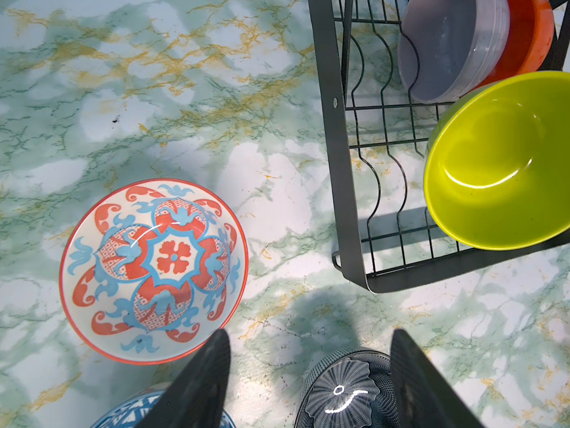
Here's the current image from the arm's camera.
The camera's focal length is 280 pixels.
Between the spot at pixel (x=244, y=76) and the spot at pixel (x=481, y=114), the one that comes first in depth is the spot at pixel (x=481, y=114).
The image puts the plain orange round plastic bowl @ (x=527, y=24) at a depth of 228 millimeters.
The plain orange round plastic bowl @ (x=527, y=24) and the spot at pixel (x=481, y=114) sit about 139 millimeters from each other.
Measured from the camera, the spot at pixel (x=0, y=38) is 236 millimeters away.
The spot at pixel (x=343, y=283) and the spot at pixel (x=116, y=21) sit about 325 millimeters from each other.
